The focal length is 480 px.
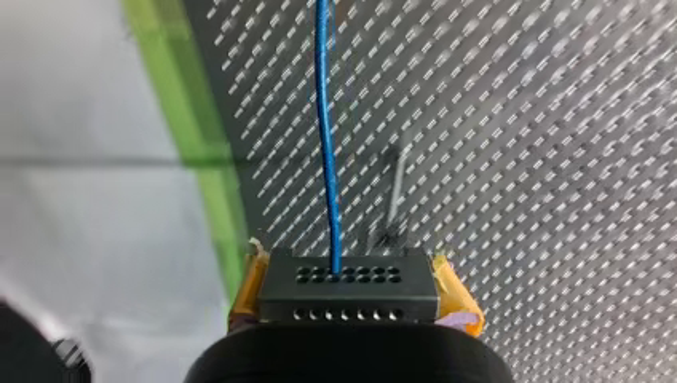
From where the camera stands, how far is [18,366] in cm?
62.9

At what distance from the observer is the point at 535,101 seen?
0.360 meters

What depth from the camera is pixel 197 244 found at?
0.502 metres

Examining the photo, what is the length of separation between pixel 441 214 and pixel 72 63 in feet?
1.136

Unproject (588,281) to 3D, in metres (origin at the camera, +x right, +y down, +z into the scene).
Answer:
(0.222, 0.069, 0.432)

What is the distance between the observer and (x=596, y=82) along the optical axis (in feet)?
1.128

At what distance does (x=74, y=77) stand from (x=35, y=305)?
34.5cm

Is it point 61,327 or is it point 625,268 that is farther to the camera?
point 61,327

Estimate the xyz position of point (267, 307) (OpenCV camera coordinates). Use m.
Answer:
(-0.018, 0.025, 0.119)

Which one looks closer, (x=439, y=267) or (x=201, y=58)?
(x=439, y=267)

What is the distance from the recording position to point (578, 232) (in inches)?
16.28

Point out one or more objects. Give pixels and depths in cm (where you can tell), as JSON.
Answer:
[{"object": "black perforated connector", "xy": [348, 296], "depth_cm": 11.8}, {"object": "blue cable", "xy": [326, 144]}]

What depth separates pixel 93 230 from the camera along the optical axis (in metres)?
0.525

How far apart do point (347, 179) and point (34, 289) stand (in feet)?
1.453

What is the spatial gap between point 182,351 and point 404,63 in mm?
453

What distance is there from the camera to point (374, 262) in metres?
0.130

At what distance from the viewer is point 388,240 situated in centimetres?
45.0

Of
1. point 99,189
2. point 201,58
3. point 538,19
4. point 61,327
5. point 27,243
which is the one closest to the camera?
point 538,19
